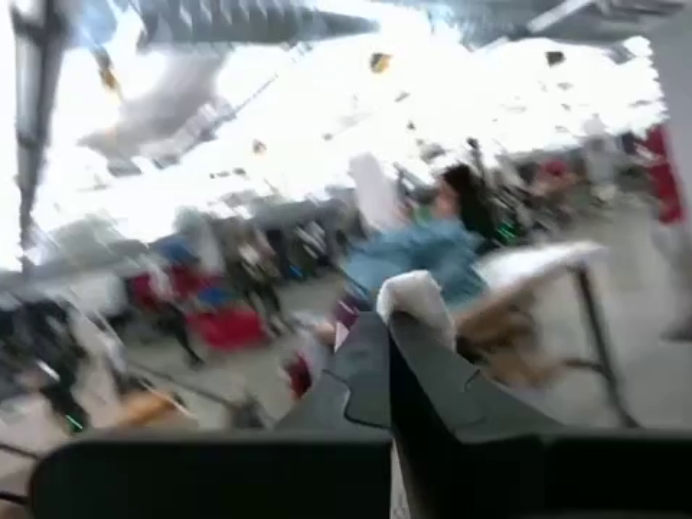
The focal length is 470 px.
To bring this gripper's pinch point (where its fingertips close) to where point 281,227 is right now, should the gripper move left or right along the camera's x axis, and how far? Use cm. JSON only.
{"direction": "left", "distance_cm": 70.4}

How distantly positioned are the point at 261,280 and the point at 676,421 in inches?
148.03

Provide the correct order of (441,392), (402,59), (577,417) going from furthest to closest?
1. (402,59)
2. (577,417)
3. (441,392)

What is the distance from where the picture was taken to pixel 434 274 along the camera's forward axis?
1.846 metres

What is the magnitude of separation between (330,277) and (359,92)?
193.2 centimetres

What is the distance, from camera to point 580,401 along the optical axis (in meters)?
2.844

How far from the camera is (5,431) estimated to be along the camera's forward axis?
5.895ft

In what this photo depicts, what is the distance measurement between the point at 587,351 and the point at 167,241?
13.153 feet

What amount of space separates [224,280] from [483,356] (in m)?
3.280

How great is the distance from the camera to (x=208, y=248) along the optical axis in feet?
16.353

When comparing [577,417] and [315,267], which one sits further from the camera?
[315,267]

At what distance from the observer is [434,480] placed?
6.8cm

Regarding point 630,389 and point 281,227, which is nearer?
point 630,389

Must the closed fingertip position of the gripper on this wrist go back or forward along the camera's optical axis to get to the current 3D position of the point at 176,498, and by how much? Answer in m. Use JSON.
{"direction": "back", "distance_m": 0.075}

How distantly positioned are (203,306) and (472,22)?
3.820 metres

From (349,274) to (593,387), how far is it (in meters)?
1.990

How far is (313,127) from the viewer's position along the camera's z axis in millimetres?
4645

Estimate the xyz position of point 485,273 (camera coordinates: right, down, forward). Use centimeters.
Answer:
(61.8, 6.1, 210.2)

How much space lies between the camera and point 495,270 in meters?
2.106

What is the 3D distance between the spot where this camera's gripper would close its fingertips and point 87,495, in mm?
80

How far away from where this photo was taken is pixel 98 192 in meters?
4.695

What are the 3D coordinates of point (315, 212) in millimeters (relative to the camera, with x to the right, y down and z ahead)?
(-339, -504, 5032)

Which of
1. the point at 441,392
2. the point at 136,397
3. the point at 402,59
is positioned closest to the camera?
the point at 441,392

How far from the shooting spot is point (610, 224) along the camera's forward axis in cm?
472.3

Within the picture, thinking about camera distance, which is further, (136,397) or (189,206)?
(189,206)

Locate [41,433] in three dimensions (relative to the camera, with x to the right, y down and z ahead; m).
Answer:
(-1.207, 0.688, 1.802)

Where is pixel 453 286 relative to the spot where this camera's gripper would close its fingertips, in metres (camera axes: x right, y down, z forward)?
(0.403, 0.084, 1.702)
